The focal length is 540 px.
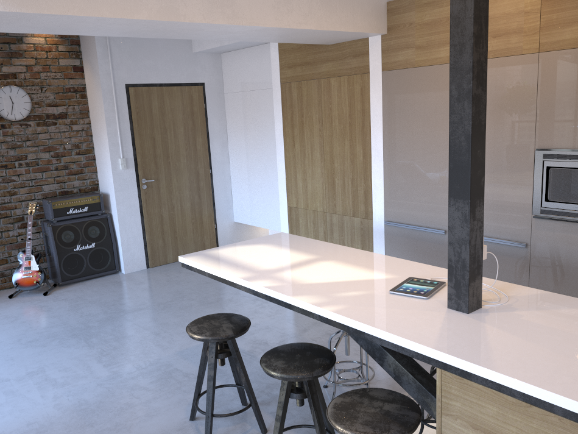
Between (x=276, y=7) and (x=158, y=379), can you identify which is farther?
(x=158, y=379)

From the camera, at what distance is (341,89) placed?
4461mm

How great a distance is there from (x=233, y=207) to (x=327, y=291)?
4.65 metres

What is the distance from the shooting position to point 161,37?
11.6 ft

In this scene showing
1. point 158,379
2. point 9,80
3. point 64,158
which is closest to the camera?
point 158,379

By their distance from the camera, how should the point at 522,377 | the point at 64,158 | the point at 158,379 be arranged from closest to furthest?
the point at 522,377, the point at 158,379, the point at 64,158

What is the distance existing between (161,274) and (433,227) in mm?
3375

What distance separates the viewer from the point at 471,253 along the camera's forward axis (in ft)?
6.99

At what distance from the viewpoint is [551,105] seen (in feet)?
10.4

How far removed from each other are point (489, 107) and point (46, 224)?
15.2ft

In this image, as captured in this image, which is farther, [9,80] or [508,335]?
[9,80]

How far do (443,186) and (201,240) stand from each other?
3.74 meters

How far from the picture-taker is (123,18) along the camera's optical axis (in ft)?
9.13

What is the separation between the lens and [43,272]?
222 inches

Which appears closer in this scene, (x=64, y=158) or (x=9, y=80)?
(x=9, y=80)

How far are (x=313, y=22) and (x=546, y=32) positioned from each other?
1401mm

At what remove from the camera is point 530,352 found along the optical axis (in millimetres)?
1813

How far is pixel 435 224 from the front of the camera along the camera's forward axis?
3.95 metres

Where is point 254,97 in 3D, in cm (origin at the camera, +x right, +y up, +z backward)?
(-40, 139, -632)

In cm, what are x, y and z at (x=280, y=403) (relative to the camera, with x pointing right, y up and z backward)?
(-4, -86, -247)

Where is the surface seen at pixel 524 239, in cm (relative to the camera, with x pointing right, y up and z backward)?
(149, -15, -343)

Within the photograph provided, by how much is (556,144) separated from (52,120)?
16.7ft

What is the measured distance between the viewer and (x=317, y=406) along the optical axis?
2449 millimetres
